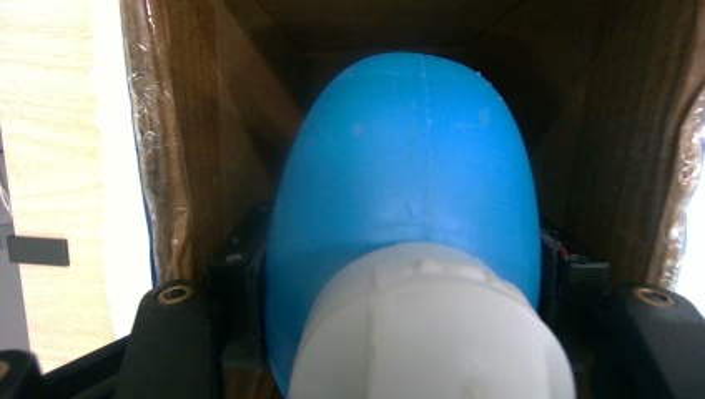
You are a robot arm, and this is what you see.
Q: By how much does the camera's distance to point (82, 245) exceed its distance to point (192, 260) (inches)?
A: Approximately 7.7 in
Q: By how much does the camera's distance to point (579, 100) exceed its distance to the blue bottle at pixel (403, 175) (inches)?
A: Approximately 1.1 in
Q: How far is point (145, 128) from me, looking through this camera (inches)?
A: Approximately 2.6 in
